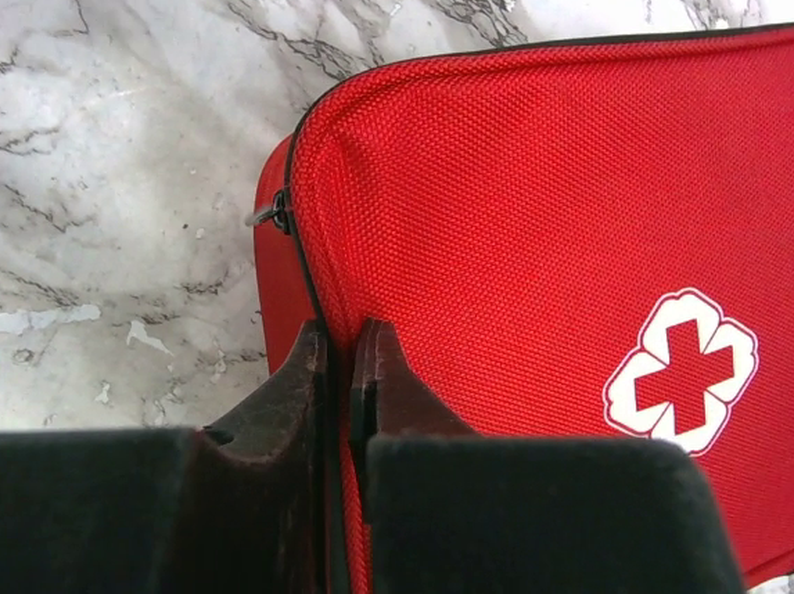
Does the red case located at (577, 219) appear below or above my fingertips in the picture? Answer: The red case located at (577, 219) appears above the fingertips in the picture.
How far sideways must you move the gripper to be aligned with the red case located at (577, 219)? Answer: 0.07 meters right to line up with the red case located at (577, 219).
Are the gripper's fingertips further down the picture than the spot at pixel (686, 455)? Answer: No.
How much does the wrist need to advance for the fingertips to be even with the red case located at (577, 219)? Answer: Around 0.03 meters forward.
